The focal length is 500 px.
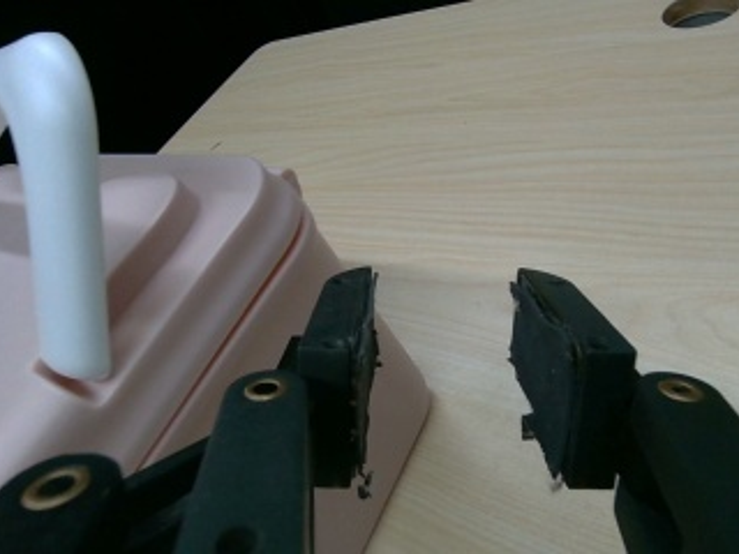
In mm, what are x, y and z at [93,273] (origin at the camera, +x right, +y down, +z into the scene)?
(-61, -1, 115)

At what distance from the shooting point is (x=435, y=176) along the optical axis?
1.157 ft

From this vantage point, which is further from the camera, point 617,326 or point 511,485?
point 617,326

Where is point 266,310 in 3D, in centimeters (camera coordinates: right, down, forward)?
(-2.9, 1.0, 14.6)

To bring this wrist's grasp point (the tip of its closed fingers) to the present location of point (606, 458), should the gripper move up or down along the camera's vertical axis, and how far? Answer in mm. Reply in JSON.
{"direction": "down", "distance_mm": 20}

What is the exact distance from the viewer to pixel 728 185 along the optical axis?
244mm

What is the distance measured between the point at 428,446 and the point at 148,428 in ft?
0.459

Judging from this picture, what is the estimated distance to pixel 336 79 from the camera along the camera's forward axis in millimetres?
524

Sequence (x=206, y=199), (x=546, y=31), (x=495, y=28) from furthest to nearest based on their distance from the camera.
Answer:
(x=495, y=28), (x=546, y=31), (x=206, y=199)

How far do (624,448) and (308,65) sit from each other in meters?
0.583

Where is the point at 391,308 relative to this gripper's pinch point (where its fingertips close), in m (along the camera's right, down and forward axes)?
(-0.003, 0.010, 0.183)

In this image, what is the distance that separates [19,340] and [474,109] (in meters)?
0.334

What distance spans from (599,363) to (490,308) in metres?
0.195

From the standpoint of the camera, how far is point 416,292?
0.965ft

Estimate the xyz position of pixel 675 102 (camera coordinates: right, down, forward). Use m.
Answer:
(0.189, -0.108, 0.296)

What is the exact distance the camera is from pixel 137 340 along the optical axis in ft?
0.416

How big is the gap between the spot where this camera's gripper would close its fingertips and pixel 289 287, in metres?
0.056

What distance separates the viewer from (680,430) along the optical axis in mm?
60

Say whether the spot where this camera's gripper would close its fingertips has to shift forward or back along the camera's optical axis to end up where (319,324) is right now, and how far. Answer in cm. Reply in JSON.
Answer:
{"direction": "back", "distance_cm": 2.9}

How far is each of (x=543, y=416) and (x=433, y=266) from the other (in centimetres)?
21.8

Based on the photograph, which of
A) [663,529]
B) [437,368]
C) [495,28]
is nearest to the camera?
[663,529]

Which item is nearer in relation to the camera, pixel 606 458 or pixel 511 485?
pixel 606 458

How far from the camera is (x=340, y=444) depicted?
0.078 metres

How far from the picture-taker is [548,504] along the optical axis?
19.4cm

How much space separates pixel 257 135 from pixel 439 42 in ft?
0.668

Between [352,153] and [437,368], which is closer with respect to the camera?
[437,368]

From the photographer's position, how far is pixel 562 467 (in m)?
0.078
